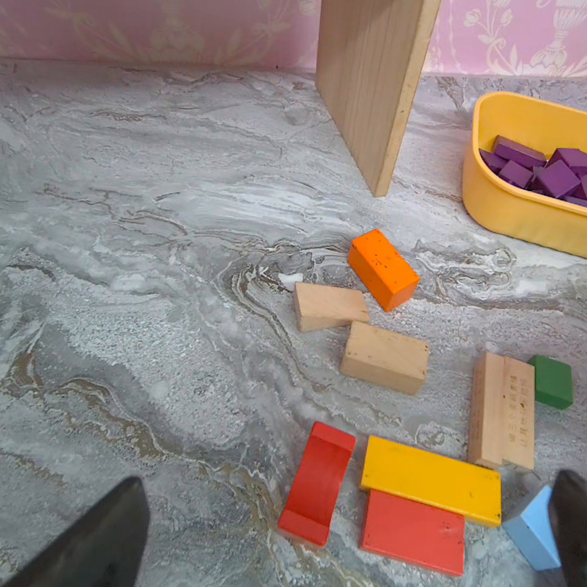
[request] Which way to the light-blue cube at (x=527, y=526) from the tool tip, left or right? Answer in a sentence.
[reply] For alignment with the light-blue cube at (x=527, y=526), the direction of travel is right.
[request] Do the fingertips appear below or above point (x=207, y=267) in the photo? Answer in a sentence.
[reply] In the photo, the fingertips are below point (x=207, y=267).
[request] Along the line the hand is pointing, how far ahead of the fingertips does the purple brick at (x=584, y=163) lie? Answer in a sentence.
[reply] Measured along the approach axis, the fingertips are short of the purple brick at (x=584, y=163) by 37.1 cm.
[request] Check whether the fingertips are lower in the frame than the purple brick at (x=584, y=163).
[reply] Yes.
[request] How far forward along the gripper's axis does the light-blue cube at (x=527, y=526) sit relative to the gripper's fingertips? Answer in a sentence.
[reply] The approach depth from the fingertips to the light-blue cube at (x=527, y=526) is about 8.8 cm.
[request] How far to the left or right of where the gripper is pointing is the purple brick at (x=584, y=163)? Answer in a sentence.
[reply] The left/right gap between the gripper fingers and the purple brick at (x=584, y=163) measures 25.0 cm right.
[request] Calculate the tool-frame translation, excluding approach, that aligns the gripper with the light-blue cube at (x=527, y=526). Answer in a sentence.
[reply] Aligning the claw with the light-blue cube at (x=527, y=526) in the gripper frame takes 10.6 cm right and 15.5 cm down.
